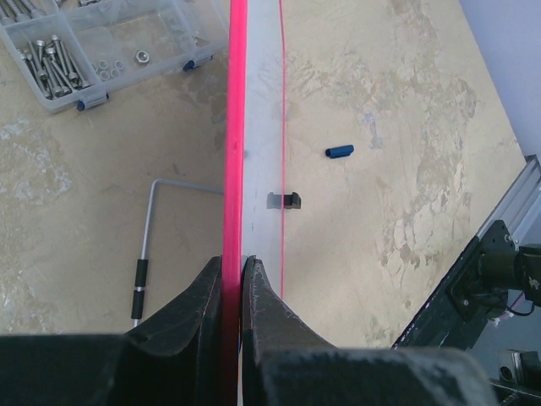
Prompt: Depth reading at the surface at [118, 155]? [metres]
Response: 0.346 meters

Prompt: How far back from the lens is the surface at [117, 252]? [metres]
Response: 0.339 meters

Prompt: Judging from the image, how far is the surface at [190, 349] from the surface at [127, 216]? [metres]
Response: 0.310 meters

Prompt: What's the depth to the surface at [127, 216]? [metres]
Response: 0.346 meters

